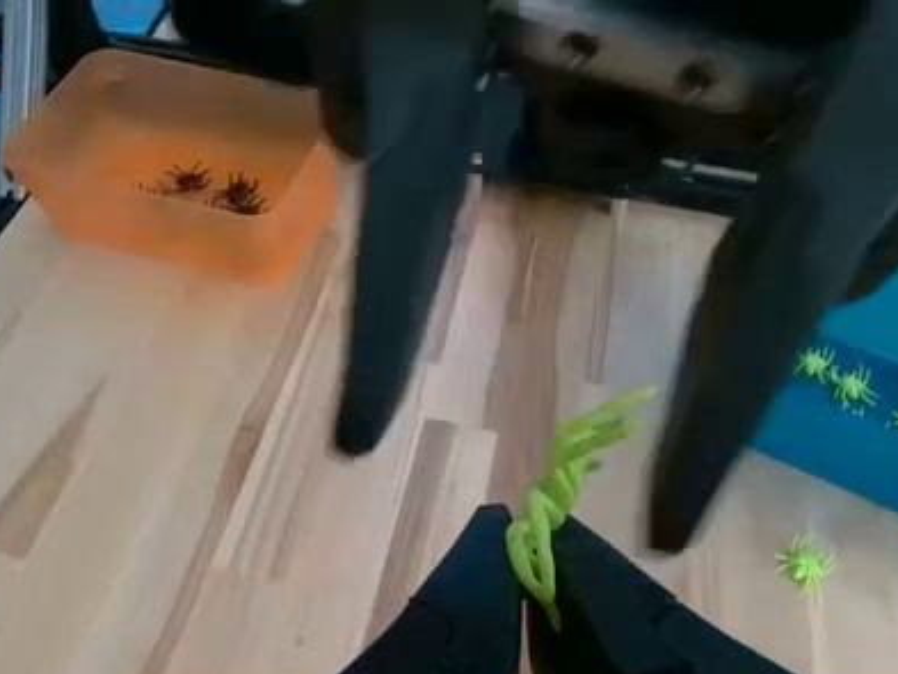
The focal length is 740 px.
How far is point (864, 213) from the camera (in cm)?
9.7
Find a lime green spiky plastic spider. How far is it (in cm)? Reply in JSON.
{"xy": [533, 570], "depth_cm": 8.6}
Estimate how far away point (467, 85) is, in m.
0.11
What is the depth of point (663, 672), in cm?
6.1
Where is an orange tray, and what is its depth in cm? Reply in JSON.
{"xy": [149, 122], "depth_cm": 53.4}
